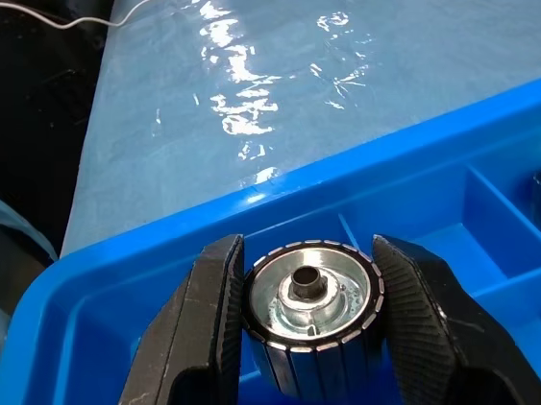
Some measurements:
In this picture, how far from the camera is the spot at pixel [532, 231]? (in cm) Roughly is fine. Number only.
13
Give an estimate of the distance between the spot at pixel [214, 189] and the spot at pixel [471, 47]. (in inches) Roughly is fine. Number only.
9
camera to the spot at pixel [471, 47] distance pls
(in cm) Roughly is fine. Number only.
28
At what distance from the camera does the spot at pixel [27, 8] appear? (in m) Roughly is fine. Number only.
0.52
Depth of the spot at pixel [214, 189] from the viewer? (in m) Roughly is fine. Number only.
0.25
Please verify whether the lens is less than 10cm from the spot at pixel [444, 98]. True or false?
false
